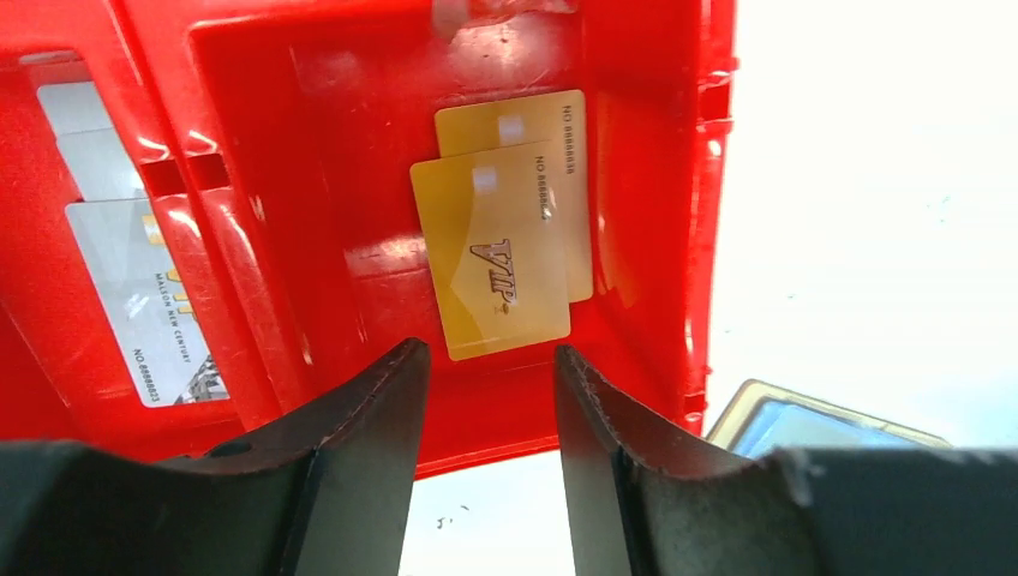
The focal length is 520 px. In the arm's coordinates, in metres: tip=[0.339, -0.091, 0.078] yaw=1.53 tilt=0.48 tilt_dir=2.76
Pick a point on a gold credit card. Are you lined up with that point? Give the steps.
Gold credit card: at (481, 192)
Going straight down, the gripper lands at: (467, 271)
Offset right in the image ≈ 0.006 m
Offset up in the image ≈ 0.031 m
Image right, in the arm's axes = (cos(yaw), sin(yaw)) = (cos(1.53), sin(1.53)) = (0.041, 0.999)
Image up, in the arm's axes = (-sin(yaw), cos(yaw)) = (-0.999, 0.041)
Move = offset right · image right + offset up · image up = 0.006 · (0.041, 0.999) + 0.031 · (-0.999, 0.041) = (-0.031, 0.007) m
New position = tip + move = (0.339, -0.091) + (-0.031, 0.007) = (0.308, -0.084) m
Distance to move = √((-0.031)² + 0.007²) = 0.032 m
Lined up (within 0.02 m)? 0.032 ≥ 0.02, so no
